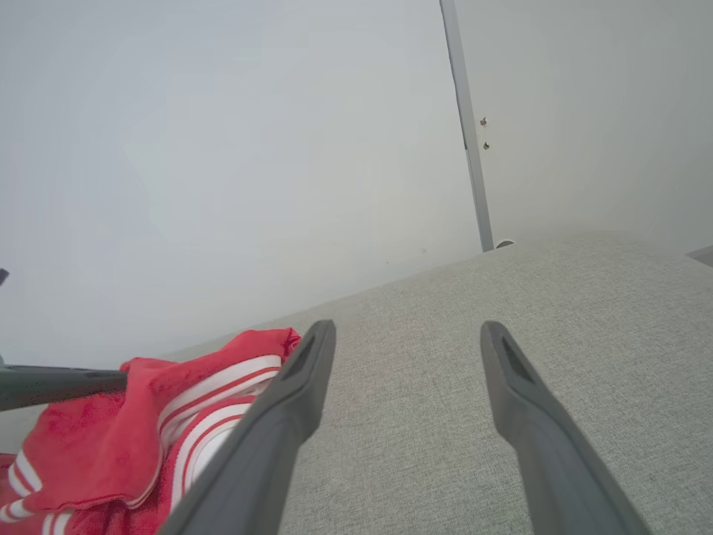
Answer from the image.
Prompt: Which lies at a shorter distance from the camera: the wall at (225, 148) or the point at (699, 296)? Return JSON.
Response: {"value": "point at (699, 296)"}

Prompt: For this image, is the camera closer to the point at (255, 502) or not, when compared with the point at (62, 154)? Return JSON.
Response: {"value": true}

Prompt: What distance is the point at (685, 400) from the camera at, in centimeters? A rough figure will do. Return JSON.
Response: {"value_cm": 19}

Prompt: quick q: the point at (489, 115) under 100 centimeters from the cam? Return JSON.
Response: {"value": true}

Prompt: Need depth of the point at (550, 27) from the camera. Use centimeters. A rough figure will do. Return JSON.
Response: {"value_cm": 52}

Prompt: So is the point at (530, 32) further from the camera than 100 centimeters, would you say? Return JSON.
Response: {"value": false}

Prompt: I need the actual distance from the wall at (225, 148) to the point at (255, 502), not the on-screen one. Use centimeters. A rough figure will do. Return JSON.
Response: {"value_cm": 54}

